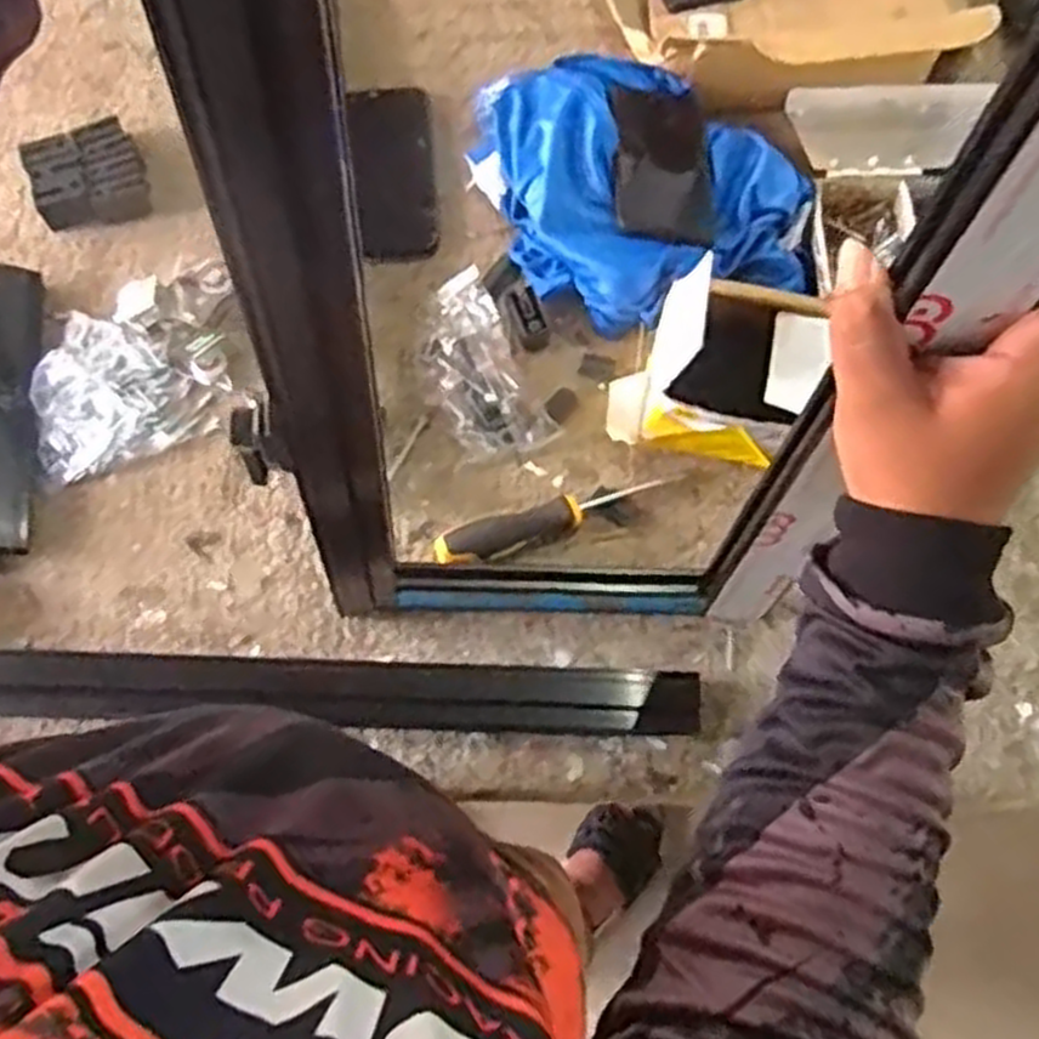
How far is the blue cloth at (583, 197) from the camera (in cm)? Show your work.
Edge pixels: (473, 184), (813, 184)
Actual size across the line of sight ≈ 27.8 cm
Size in pixels = 813 - 473 = 340 px
Focal length ≈ 950 px
Distance from the camera = focal length * actual size / size in pixels = 950 * 27.8 / 340 = 77.7 cm
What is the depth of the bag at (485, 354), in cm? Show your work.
Edge pixels: (439, 287), (526, 452)
Actual size across the line of sight ≈ 14.5 cm
Size in pixels = sqrt((526 - 439)^2 + (452 - 287)^2) = 187 px
Distance from the camera = focal length * actual size / size in pixels = 950 * 14.5 / 187 = 73.7 cm
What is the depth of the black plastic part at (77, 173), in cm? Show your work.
Edge pixels: (31, 197), (145, 160)
Actual size across the line of sight ≈ 10.0 cm
Size in pixels = sqrt((145 - 31)^2 + (197 - 160)^2) = 120 px
Distance from the camera = focal length * actual size / size in pixels = 950 * 10.0 / 120 = 79.2 cm
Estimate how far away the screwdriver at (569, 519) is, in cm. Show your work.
Edge pixels: (432, 548), (677, 480)
Actual size across the line of sight ≈ 18.9 cm
Size in pixels = sqrt((677 - 432)^2 + (548 - 480)^2) = 254 px
Distance from the camera = focal length * actual size / size in pixels = 950 * 18.9 / 254 = 70.7 cm
